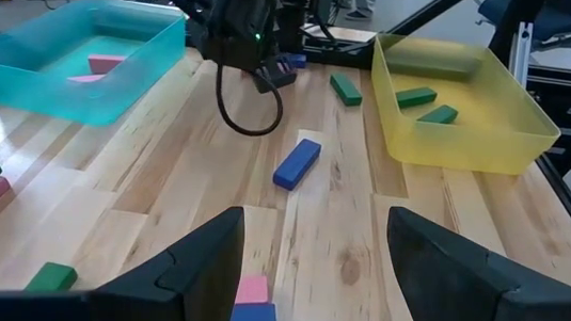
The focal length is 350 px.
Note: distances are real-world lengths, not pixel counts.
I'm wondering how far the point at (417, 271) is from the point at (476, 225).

They're about 32 cm apart.

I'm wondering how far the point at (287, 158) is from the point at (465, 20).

They're about 297 cm apart.

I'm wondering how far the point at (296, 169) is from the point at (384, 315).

They're about 17 cm apart.

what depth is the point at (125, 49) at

Looks like 58 cm.

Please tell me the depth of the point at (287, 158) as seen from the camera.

The point at (287, 158) sits about 39 cm away.

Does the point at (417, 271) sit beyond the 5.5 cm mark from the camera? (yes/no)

Yes

